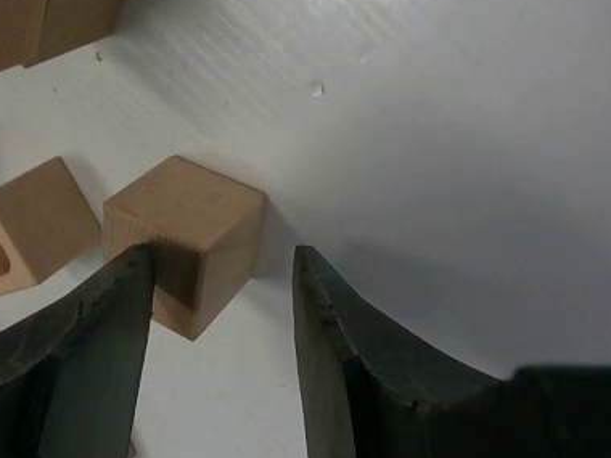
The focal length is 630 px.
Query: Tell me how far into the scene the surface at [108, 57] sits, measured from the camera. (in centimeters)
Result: 16.0 centimeters from the camera.
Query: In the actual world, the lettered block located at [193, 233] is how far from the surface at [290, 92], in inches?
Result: It's about 1.5 inches.
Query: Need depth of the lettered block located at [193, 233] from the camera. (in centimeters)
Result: It's 14.2 centimeters away.
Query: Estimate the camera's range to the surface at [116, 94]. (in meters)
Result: It's about 0.165 meters away.
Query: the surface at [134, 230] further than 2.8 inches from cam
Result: Yes
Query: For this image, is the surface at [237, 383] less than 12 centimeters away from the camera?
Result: No
